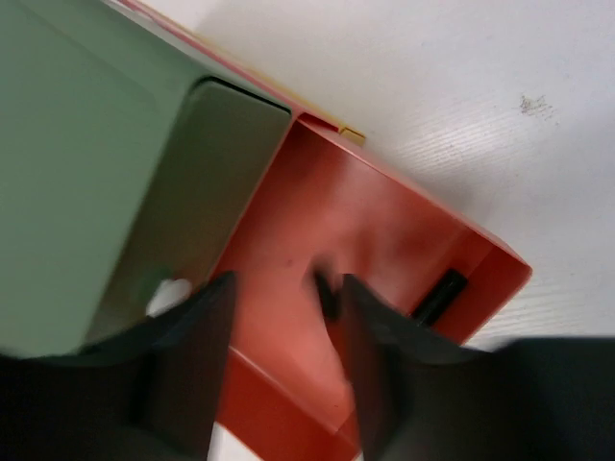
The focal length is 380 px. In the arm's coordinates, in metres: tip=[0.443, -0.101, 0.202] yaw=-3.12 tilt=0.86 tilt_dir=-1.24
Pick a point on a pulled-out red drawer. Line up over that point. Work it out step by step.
Pulled-out red drawer: pixel (384, 221)
Spot straight below the gripper: (346, 252)
Error right in the picture ≈ 0.024 m
Error up in the picture ≈ 0.020 m
Picture right, in the arm's axes = (cos(yaw), sin(yaw)) = (cos(-3.12), sin(-3.12)) = (-1.000, -0.022)
Picture up, in the arm's axes = (-sin(yaw), cos(yaw)) = (0.022, -1.000)
Move = error right × picture right + error up × picture up = 0.024 × (-1.000, -0.022) + 0.020 × (0.022, -1.000) = (-0.024, -0.021) m
New position = tip + move = (0.443, -0.101) + (-0.024, -0.021) = (0.419, -0.122) m
Length of the move = √((-0.024)² + (-0.021)²) = 0.032 m
Lined up already (within 0.02 m)? 0.032 ≥ 0.02, so no
